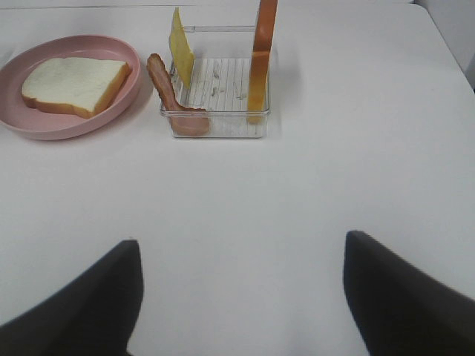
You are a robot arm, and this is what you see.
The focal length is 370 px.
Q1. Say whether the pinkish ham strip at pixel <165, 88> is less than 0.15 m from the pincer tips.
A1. No.

